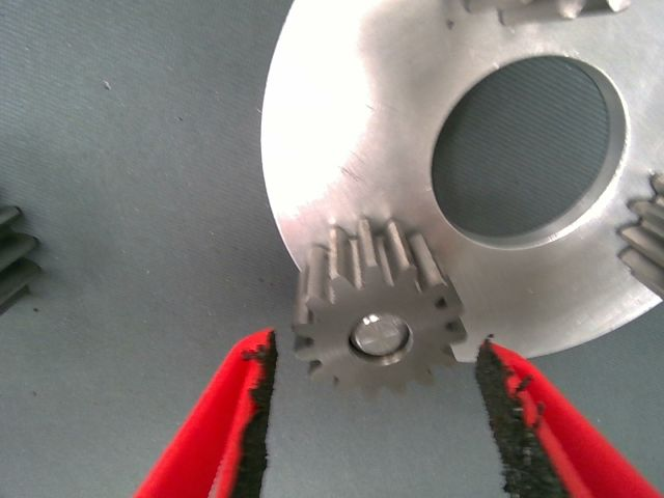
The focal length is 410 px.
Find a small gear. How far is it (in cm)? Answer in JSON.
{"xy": [377, 321], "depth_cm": 9.5}
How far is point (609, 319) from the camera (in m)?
0.133
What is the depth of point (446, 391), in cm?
15.9
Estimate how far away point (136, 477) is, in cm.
17.7
